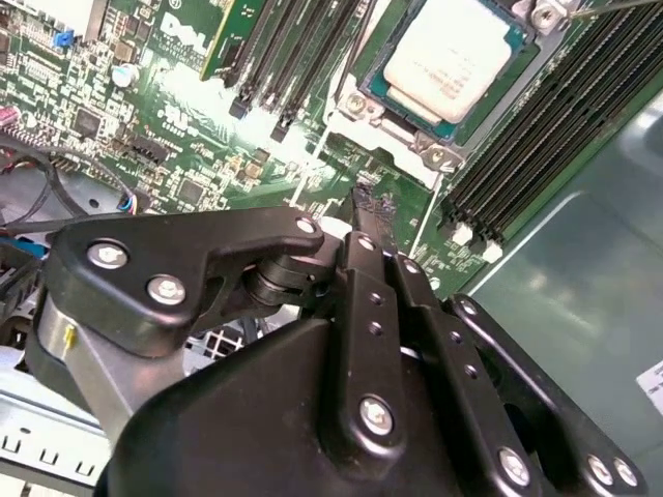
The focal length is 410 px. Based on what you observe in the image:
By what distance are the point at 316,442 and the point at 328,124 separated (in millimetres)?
155

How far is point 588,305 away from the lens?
0.168 meters

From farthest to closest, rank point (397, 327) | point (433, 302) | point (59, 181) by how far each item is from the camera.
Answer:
point (59, 181), point (433, 302), point (397, 327)

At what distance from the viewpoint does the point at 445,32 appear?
16.7cm

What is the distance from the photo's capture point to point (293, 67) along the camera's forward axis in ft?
0.597

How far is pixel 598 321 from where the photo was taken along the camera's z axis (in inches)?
6.34

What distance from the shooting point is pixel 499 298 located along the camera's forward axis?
0.717 feet

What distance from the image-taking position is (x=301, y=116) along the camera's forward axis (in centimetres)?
19.6

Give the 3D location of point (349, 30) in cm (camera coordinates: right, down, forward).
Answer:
(0.8, -9.2, 17.4)

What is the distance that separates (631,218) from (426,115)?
0.316ft

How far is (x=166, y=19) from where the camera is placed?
0.577 ft

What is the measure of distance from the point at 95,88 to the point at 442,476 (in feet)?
0.697

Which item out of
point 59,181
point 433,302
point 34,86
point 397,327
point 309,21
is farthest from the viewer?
point 59,181

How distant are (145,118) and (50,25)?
5.2 centimetres

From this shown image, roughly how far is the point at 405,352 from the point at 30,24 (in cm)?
21.0

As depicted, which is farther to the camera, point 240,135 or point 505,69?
point 240,135

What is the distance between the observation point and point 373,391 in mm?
66

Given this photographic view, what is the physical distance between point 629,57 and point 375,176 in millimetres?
121

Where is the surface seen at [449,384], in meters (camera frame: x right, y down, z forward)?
(0.023, 0.027, 0.080)

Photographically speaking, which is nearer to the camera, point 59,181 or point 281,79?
point 281,79

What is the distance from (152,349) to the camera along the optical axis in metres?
0.068

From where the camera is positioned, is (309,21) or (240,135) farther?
(240,135)

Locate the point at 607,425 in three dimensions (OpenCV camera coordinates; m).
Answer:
(0.095, 0.061, 0.139)
